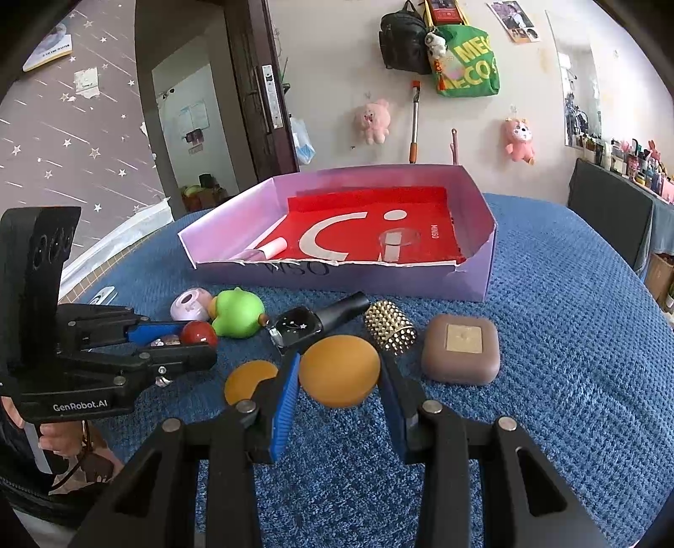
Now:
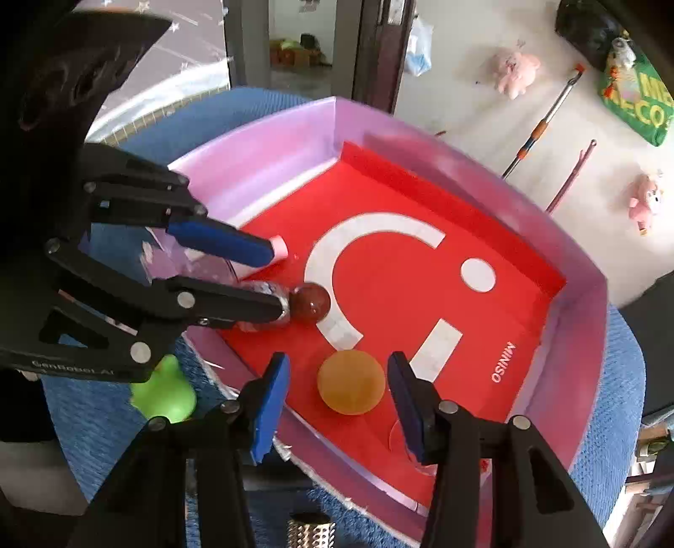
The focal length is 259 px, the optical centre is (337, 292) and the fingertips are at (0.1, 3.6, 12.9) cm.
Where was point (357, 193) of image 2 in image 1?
[307, 218]
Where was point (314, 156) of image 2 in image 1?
[271, 219]
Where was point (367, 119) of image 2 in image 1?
[295, 181]
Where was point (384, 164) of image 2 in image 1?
[315, 198]
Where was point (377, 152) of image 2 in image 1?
[308, 195]
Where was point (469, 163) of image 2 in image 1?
[362, 170]
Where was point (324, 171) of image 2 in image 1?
[283, 220]
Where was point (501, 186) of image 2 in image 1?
[384, 169]
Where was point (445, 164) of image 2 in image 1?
[348, 180]
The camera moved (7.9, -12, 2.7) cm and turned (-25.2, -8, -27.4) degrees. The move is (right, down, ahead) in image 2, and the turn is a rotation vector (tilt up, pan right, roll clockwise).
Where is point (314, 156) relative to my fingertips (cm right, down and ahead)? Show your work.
In image 1: (271, 219)
Lens distortion: too large to triangulate
Depth ≈ 28.6 cm
Right of the camera ≈ -2.9 cm
Down from the camera ≈ -16.7 cm
From the fingertips = (right, down, depth) - fingertips = (-2.9, -16.7, 28.6) - (0.1, 3.6, 12.9) = (-3.0, -20.3, 15.7) cm
Between the fingers? no
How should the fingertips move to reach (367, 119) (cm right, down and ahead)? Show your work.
In image 1: (295, 181)
Lens distortion: too large to triangulate
Depth ≈ 24.7 cm
Right of the camera ≈ 3.4 cm
Down from the camera ≈ -19.8 cm
From the fingertips = (right, down, depth) - fingertips = (3.4, -19.8, 24.7) - (0.1, 3.6, 12.9) = (3.3, -23.4, 11.8) cm
Between the fingers? no
